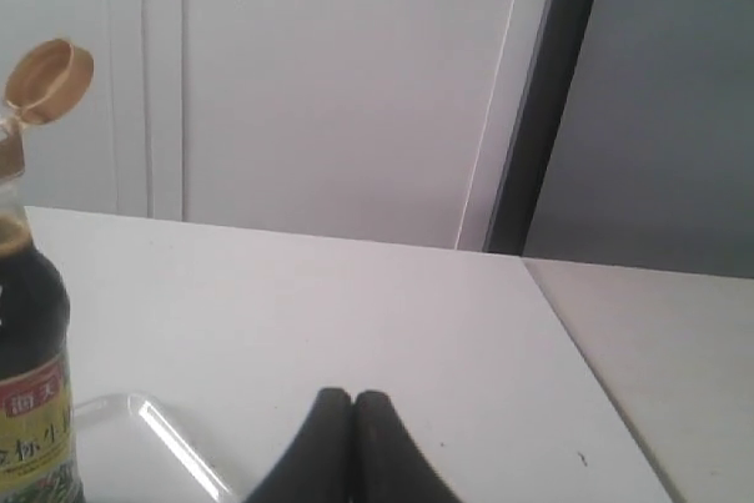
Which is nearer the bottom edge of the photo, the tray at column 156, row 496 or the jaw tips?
The tray at column 156, row 496.

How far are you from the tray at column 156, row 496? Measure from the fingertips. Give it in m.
Approx. 0.307 m.

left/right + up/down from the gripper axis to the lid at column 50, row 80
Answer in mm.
125 mm left / 56 mm up.

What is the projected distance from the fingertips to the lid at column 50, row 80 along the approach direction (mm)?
Approx. 174 mm.

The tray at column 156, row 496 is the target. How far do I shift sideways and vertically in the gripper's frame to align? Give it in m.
0.118 m left / 0.191 m down.

